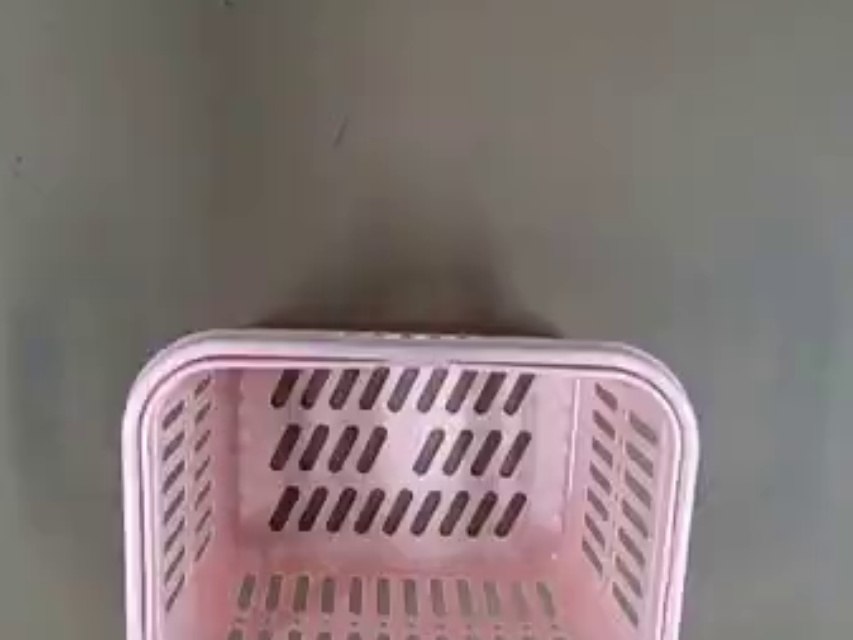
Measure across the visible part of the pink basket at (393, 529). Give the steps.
True size ~ 27.7 cm
Edge pixels: (125, 525), (687, 538)
Size in the image = sqrt((687 - 125)**2 + (538 - 525)**2) = 562 px
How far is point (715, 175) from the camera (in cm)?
59.2
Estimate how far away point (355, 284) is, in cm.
60.3
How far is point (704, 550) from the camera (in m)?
0.641
